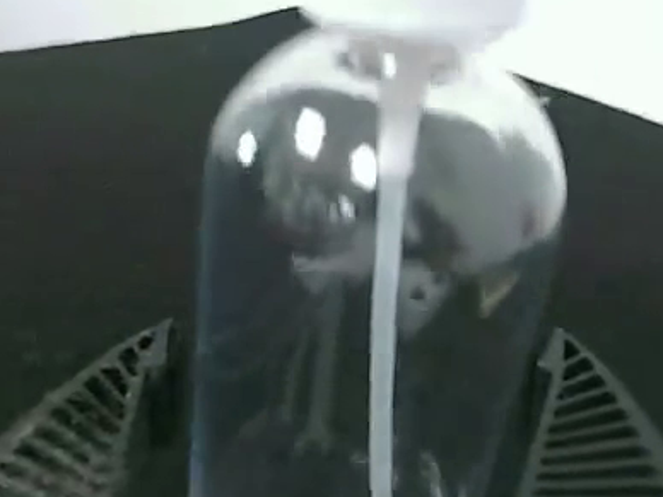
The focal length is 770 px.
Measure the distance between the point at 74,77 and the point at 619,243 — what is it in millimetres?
222

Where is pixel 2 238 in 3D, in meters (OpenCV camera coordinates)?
(-0.096, -0.003, 0.218)

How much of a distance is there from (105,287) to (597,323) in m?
0.14

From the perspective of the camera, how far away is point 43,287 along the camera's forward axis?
204 mm

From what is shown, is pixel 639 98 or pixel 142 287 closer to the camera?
pixel 142 287

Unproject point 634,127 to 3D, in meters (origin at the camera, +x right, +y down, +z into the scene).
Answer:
(0.130, -0.053, 0.347)

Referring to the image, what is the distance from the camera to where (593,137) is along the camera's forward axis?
33.6 centimetres

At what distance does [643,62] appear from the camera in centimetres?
38.4

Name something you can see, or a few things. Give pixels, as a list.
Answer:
- held bottle [378,321]

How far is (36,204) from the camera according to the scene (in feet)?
0.77

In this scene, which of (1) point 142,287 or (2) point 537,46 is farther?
(2) point 537,46

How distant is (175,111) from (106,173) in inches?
2.30

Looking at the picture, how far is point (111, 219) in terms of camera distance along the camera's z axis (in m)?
0.23

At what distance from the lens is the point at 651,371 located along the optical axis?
21.3cm

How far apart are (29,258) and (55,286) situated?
1.4cm

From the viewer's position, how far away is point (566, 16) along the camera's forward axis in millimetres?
403

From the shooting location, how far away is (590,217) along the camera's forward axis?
0.28m

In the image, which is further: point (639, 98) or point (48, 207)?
point (639, 98)
